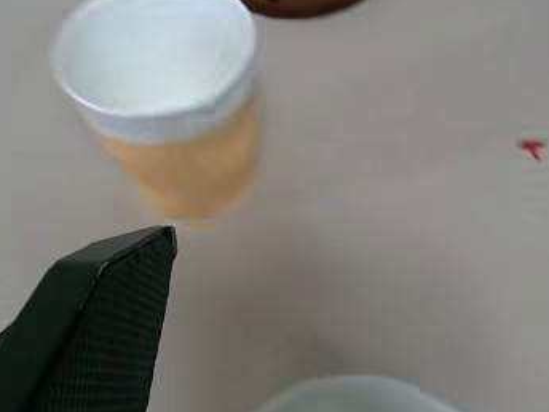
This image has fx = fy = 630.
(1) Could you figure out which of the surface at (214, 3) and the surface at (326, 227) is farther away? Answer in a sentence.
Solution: The more distant is the surface at (326, 227).
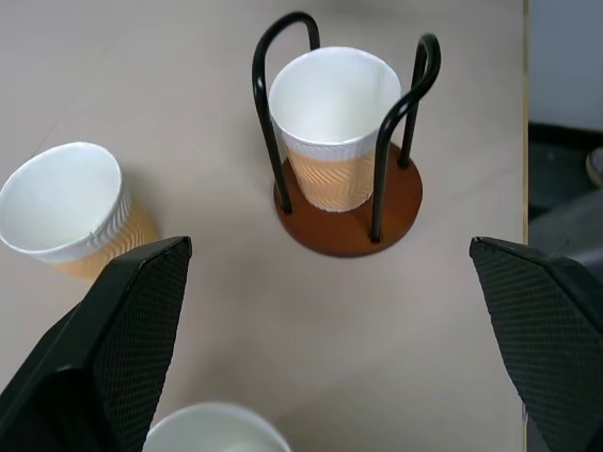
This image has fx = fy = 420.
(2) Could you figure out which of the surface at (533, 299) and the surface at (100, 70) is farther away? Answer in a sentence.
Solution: The more distant is the surface at (100, 70).
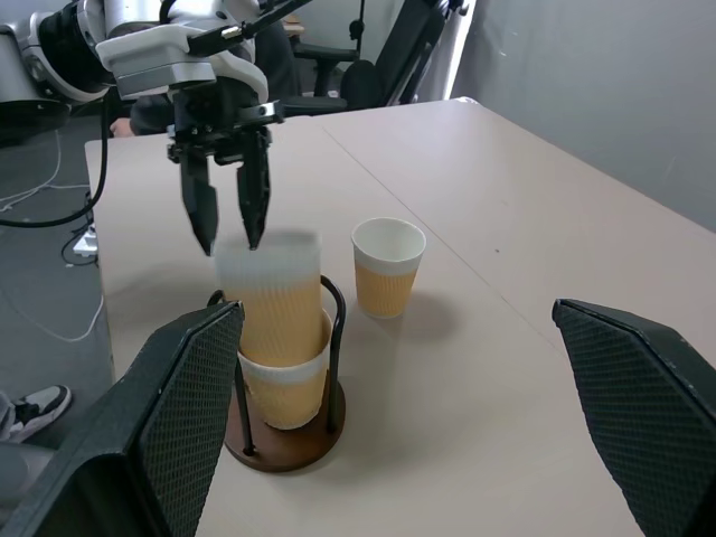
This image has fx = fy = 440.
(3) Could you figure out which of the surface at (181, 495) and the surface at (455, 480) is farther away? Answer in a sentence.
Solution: The more distant is the surface at (455, 480).
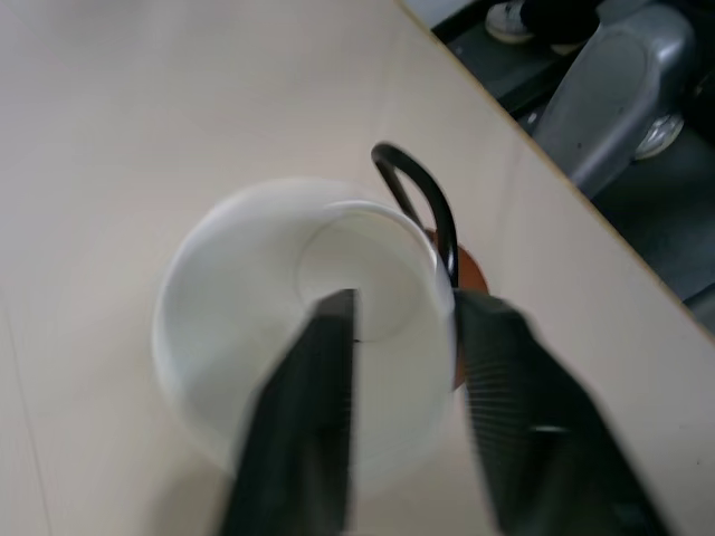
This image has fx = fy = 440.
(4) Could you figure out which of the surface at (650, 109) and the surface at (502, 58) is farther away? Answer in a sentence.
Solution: The more distant is the surface at (502, 58).
